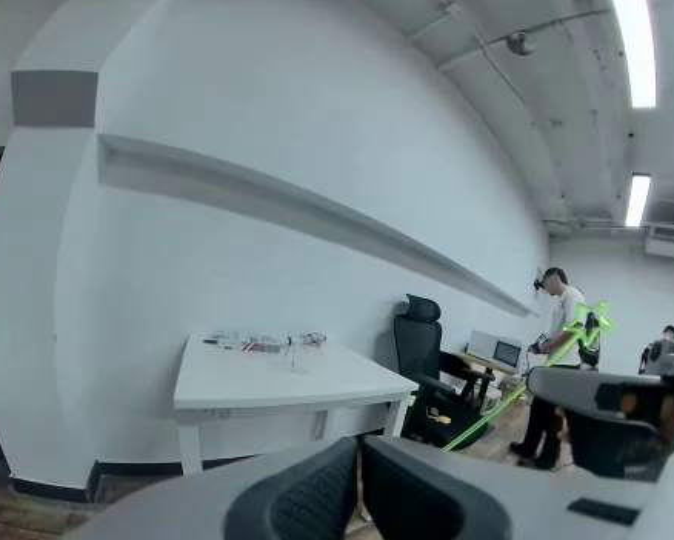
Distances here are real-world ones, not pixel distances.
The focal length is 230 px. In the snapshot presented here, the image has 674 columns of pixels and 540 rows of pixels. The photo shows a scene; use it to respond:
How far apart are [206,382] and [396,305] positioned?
132.3 centimetres

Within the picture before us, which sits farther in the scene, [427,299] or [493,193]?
[493,193]

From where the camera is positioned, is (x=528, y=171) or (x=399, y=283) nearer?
(x=399, y=283)

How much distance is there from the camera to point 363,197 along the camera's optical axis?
1.25 meters

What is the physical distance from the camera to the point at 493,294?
8.264ft

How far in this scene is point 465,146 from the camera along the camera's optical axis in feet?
6.21

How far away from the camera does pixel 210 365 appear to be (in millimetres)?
644

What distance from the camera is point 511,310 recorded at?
2.95m

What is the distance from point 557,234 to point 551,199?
134.3cm

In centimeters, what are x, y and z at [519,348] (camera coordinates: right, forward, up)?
(147.6, 147.9, -57.8)

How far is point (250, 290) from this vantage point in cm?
108.4

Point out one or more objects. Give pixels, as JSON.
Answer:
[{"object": "star stick", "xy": [583, 328]}, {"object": "clear cup", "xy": [293, 357]}]

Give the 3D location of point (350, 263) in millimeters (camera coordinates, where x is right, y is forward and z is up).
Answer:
(77, 1396, 38)

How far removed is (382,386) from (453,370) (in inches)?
44.76

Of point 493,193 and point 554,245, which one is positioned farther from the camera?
point 554,245

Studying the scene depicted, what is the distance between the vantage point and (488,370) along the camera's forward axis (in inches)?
74.56

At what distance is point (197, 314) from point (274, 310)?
0.36 metres

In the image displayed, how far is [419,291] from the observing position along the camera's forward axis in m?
1.74
